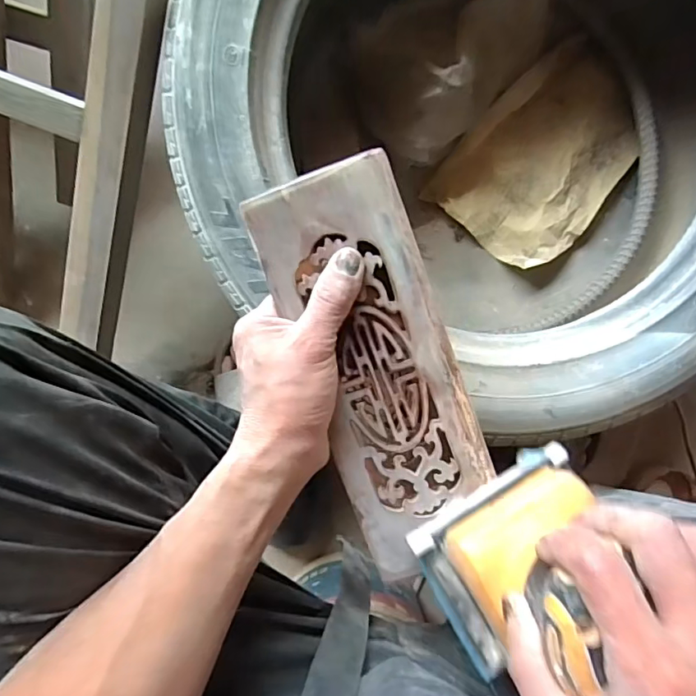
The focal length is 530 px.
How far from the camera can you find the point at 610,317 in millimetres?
475

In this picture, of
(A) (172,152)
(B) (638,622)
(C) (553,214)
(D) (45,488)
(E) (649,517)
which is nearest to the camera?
(B) (638,622)

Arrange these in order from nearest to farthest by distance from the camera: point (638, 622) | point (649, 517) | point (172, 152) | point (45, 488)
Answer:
point (638, 622)
point (649, 517)
point (45, 488)
point (172, 152)

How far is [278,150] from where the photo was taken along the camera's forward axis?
0.467 meters

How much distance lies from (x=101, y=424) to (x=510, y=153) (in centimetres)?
58.2

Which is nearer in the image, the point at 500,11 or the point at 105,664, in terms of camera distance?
the point at 105,664

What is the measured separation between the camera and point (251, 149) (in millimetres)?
449

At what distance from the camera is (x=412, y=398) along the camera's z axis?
32.9cm

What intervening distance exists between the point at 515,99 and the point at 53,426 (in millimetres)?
605

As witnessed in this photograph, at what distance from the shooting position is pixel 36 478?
23.5 centimetres

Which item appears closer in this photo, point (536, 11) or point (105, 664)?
point (105, 664)

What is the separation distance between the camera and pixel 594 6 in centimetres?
61.9

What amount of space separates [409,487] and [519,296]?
1.300 feet

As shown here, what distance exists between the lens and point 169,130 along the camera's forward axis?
45.9 cm

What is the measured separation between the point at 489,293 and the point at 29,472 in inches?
21.64

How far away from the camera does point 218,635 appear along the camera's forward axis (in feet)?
0.880

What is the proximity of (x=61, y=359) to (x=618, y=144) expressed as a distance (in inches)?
26.11

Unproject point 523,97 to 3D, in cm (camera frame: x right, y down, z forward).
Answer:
(20.7, -29.5, 62.8)

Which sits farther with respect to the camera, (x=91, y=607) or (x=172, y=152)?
(x=172, y=152)

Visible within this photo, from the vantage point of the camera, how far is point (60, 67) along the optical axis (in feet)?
1.837

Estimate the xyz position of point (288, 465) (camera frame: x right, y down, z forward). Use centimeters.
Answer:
(-3.3, 6.6, 29.3)

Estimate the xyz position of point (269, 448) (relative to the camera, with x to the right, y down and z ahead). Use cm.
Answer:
(-4.3, 5.6, 28.9)

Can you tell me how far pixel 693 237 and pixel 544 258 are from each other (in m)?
0.179
